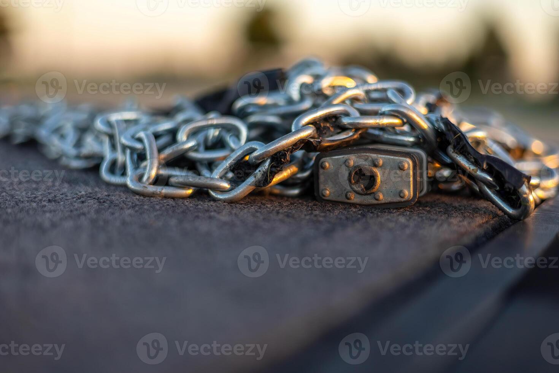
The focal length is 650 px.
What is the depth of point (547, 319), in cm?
28.6
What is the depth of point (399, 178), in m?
0.324
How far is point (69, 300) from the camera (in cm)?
26.5
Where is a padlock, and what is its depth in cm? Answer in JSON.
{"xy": [369, 177], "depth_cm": 32.8}
